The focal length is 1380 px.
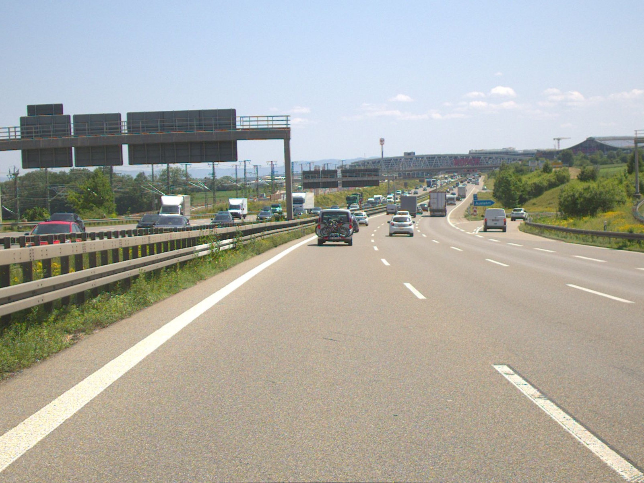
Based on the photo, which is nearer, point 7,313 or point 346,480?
point 346,480

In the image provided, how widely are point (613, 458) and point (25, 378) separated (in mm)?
6420

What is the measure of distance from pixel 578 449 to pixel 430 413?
1.88m

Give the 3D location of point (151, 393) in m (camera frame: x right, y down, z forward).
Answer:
(-1.51, 1.33, 12.19)

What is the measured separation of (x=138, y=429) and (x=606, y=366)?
20.8 feet

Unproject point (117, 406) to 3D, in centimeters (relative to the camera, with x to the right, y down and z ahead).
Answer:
(-167, 134, 1130)

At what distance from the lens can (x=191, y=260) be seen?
33.4 metres

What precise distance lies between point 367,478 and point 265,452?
3.65ft

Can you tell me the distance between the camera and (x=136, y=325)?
19476 mm

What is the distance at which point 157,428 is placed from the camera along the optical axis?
1012 centimetres

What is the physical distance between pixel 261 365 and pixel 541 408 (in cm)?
403

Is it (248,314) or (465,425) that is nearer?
(465,425)

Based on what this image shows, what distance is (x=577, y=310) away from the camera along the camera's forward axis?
2349 cm

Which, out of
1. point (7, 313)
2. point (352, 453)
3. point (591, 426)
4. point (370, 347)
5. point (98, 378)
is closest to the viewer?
point (352, 453)

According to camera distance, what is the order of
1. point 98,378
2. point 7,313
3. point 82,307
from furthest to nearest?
point 82,307 → point 7,313 → point 98,378

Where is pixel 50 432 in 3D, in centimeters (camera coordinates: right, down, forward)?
(-196, 137, 997)

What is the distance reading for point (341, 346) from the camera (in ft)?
54.7

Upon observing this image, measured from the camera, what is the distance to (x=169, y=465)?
870 cm

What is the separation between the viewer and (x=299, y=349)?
16334mm

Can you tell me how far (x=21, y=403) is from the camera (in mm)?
11405

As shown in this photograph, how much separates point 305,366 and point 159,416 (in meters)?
3.76

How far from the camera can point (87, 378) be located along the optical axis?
13274mm
